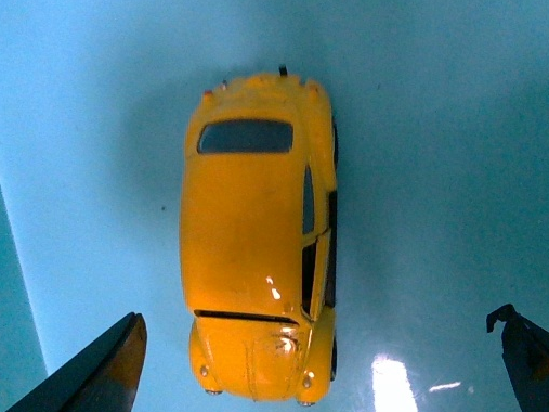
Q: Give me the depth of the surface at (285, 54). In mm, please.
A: 148 millimetres
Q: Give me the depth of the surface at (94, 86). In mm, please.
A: 167 millimetres
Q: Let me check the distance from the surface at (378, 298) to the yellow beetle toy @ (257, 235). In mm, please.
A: 61 millimetres
